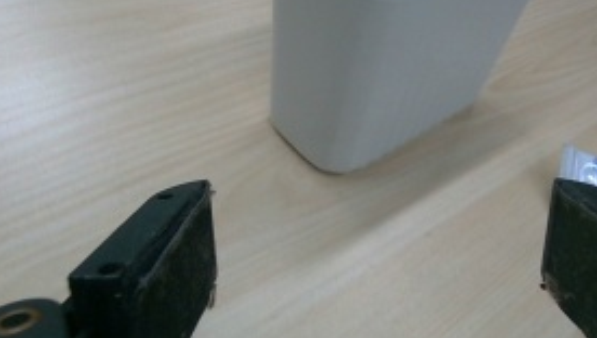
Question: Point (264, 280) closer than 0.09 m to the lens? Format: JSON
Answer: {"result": false}

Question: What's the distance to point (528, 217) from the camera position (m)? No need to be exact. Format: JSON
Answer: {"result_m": 0.26}

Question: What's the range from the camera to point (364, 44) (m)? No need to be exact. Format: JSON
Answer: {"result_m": 0.19}

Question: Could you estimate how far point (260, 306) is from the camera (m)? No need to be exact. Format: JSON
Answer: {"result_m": 0.21}

